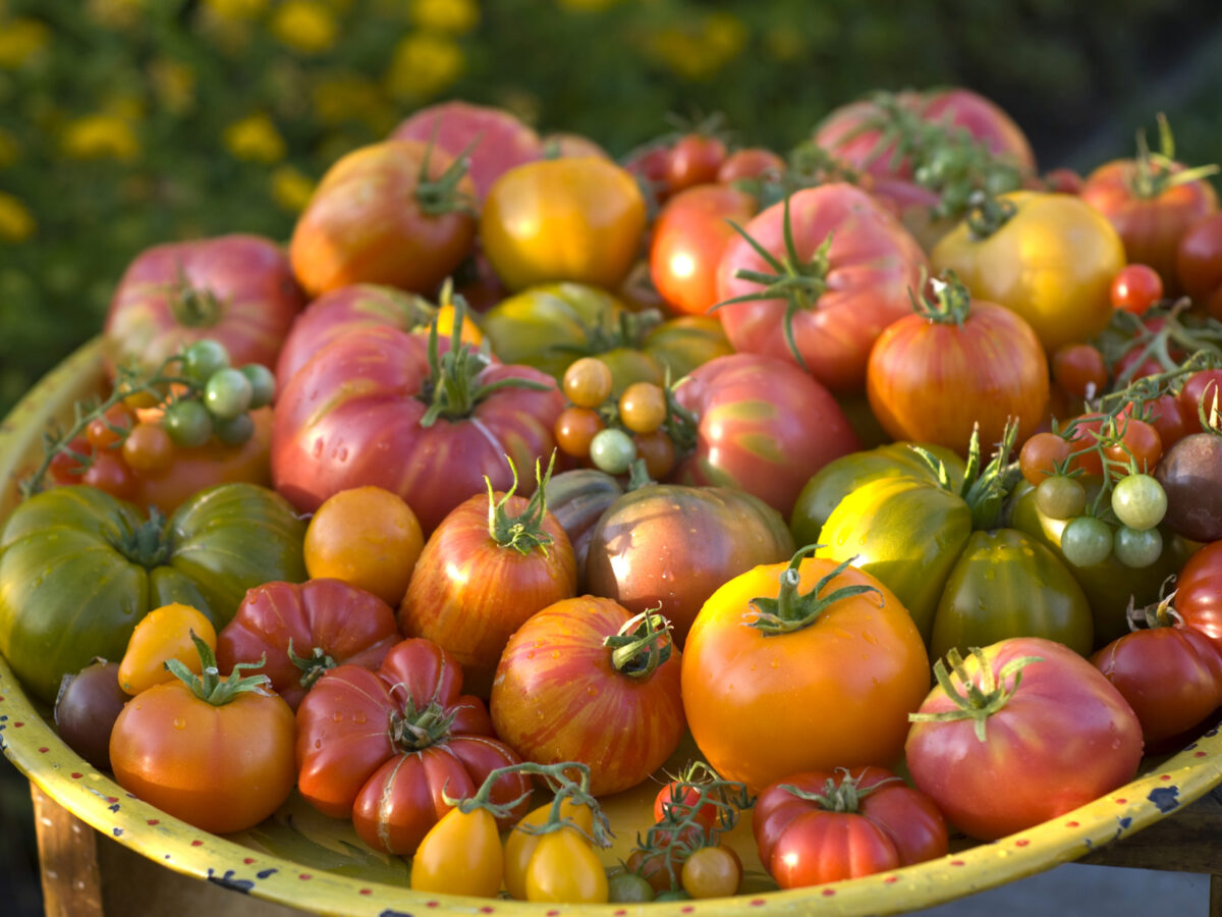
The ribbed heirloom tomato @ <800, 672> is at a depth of 65.6 cm.
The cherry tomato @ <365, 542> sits 74.0 cm from the camera.
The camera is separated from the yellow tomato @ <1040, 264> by 83.3 cm.
